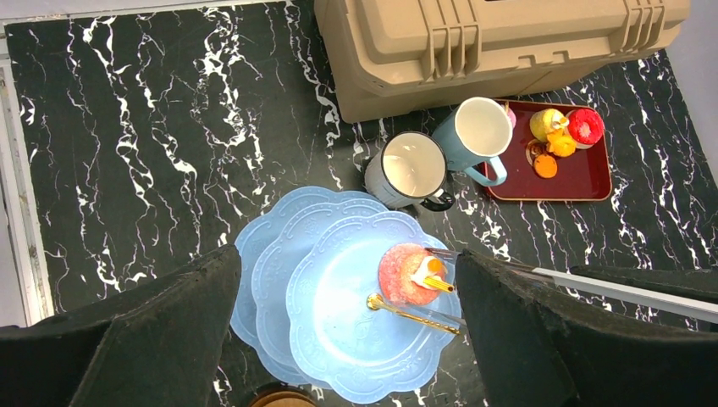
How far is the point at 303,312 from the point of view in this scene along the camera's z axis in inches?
11.16

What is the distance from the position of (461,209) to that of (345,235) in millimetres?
325

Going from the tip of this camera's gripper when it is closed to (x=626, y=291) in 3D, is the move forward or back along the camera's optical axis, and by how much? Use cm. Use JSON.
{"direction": "forward", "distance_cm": 3.1}

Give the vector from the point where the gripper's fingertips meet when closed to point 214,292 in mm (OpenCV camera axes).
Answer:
(-43, 11, -29)

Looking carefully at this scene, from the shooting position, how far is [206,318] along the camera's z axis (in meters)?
0.113

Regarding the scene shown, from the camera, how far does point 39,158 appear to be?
456 millimetres

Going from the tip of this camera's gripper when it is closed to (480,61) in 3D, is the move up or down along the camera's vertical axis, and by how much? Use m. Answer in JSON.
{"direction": "up", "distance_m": 0.169}

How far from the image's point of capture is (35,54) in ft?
1.556

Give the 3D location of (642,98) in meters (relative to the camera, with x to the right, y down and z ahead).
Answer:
(0.556, -0.207, 0.692)

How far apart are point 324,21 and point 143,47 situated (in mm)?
256

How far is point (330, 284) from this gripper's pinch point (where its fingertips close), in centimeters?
15.5

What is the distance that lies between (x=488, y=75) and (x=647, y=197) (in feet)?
1.530

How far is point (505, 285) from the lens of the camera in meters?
0.100

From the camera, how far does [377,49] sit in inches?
13.83

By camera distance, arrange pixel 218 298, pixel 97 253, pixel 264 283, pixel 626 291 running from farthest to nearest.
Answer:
pixel 97 253 → pixel 264 283 → pixel 626 291 → pixel 218 298

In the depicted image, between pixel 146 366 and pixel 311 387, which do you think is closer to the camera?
pixel 146 366

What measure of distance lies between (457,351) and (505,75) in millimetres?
382

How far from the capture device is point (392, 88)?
15.14 inches

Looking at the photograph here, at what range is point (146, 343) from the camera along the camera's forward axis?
0.266ft

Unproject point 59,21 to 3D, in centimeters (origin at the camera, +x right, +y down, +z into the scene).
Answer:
(-39.4, -24.9, 48.7)

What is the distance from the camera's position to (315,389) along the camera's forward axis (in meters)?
0.483

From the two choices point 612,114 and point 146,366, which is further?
point 612,114

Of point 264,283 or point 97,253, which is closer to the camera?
point 264,283

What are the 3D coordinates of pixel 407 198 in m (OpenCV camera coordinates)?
(0.069, -0.010, 0.458)

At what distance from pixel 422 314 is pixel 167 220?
0.356 meters

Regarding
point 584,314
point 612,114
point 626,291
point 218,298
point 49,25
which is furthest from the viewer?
point 612,114

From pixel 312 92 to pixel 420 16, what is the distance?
232 mm
